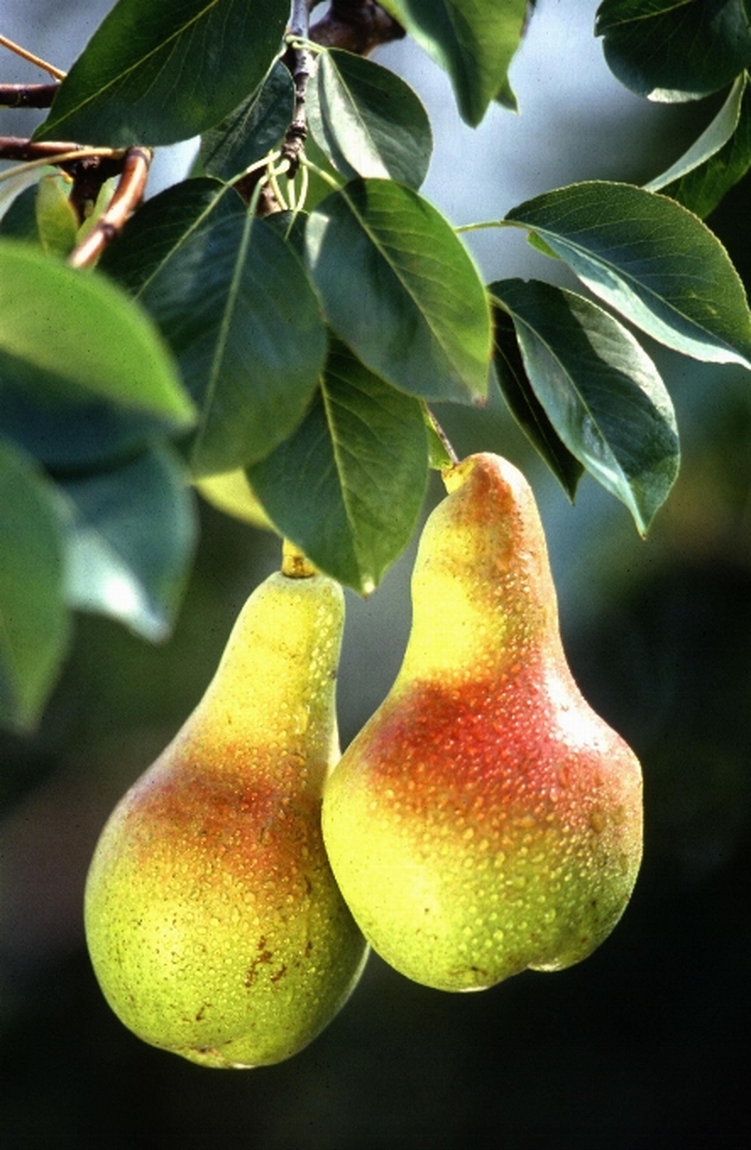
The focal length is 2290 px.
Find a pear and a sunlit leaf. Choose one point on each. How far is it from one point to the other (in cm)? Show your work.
Pear: pixel (486, 763), depth ≈ 50.7 cm
Sunlit leaf: pixel (596, 391), depth ≈ 51.3 cm
Gap in the image plane ≈ 8.6 cm
Depth gap = 51.3 - 50.7 = 0.6 cm
Total distance = √(gap in the image plane² + depth gap²) = √(8.6² + 0.6²) = 8.6 cm
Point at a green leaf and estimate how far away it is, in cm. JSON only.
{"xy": [241, 339], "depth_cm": 44.4}
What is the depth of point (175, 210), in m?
0.480
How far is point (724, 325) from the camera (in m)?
0.524
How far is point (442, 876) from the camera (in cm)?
49.5
